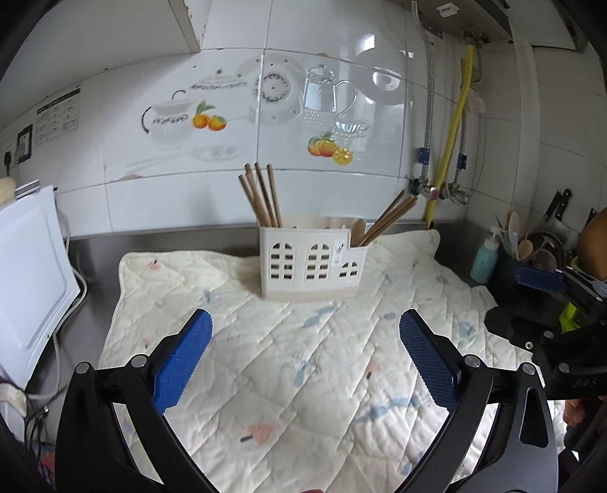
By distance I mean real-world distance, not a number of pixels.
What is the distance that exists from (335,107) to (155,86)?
36.2cm

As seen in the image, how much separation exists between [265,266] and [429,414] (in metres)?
0.34

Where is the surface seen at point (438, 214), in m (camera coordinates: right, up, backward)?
(0.384, 0.088, -0.596)

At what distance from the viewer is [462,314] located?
381 millimetres

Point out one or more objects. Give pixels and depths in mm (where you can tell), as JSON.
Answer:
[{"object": "wooden spoon", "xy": [357, 230], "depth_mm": 442}, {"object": "yellow hose", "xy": [448, 149], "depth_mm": 472}, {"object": "white appliance", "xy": [30, 266]}, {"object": "teal bottle", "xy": [484, 262], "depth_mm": 495}, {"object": "quilted cloth", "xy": [304, 379], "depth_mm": 265}, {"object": "white slotted utensil holder", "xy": [311, 266], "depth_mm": 397}]

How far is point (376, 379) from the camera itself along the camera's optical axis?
0.27 meters

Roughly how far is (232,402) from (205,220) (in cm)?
33.8

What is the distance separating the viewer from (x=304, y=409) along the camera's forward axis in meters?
0.23

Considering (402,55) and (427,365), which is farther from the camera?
(402,55)

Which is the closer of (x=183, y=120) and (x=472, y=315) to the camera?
(x=183, y=120)

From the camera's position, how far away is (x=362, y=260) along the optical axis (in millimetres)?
423

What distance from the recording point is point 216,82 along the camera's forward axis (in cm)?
32.9

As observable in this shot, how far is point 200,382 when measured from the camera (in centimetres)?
23.8

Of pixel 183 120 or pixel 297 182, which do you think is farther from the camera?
pixel 297 182

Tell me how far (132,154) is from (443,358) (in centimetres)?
51.5

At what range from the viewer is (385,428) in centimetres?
19.6

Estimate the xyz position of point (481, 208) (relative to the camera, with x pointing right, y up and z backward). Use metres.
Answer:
(0.550, 0.114, -0.576)

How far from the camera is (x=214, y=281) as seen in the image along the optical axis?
0.44 meters
